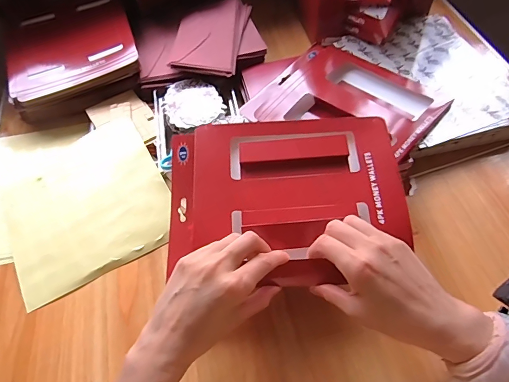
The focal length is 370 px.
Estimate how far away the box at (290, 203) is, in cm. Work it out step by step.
Edges: (170, 205), (408, 206)
Physical size ≈ 26.9 cm
Size in pixels = √((408 - 170)² + (206 - 205)²) = 238 px
Distance from the camera = focal length × physical size / size in pixels = 370 × 26.9 / 238 = 41.8 cm
